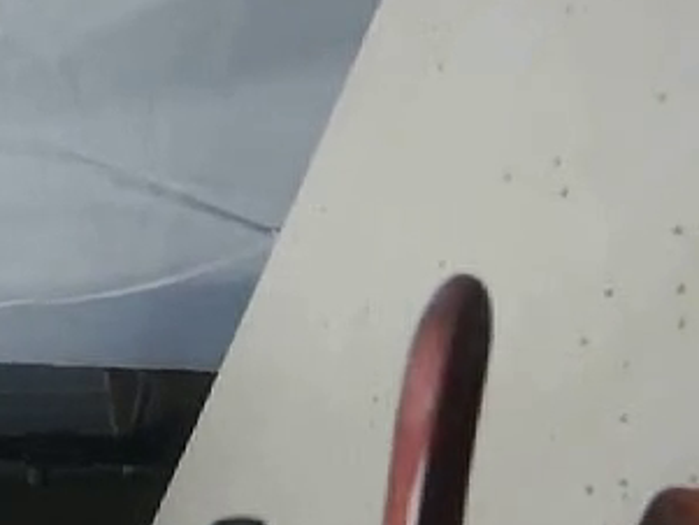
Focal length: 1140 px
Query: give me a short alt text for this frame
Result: Speckled off-white surface beside grey-blue sheeting
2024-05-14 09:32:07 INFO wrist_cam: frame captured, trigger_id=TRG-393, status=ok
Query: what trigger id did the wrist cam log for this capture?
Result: TRG-393
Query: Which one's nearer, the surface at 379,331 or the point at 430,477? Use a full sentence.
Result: Of the two, the surface at 379,331 and the point at 430,477, the one nearest the camera is the point at 430,477.
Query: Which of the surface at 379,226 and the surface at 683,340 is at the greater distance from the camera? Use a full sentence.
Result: Between the surface at 683,340 and the surface at 379,226, the one that lies farther from the camera is the surface at 379,226.
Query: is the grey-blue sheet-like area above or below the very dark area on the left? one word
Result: Above
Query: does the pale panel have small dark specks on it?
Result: Yes, small dark specks are scattered across it.
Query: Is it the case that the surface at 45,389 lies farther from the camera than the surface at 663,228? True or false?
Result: True
